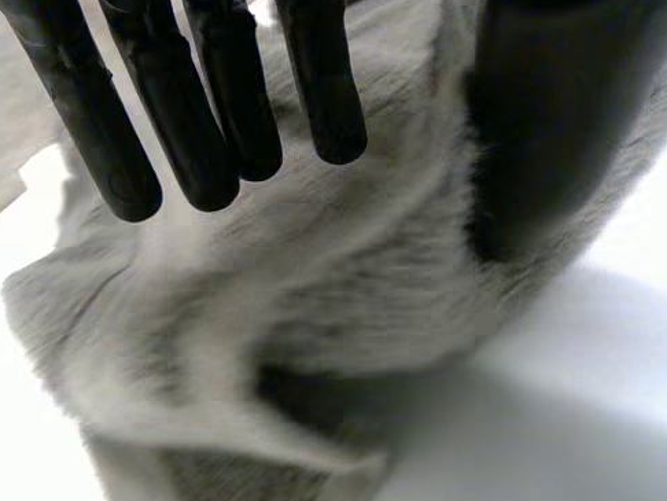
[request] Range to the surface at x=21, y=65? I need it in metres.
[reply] Looks like 0.533 metres.
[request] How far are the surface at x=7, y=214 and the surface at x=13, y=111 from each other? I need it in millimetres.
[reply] About 109 millimetres apart.
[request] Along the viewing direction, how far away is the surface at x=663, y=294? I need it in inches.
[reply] Looks like 11.0 inches.
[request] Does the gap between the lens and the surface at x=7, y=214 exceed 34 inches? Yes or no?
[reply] no
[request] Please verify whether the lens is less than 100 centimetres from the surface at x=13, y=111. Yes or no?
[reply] yes
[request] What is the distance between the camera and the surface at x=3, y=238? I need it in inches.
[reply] It's roughly 19.3 inches from the lens.
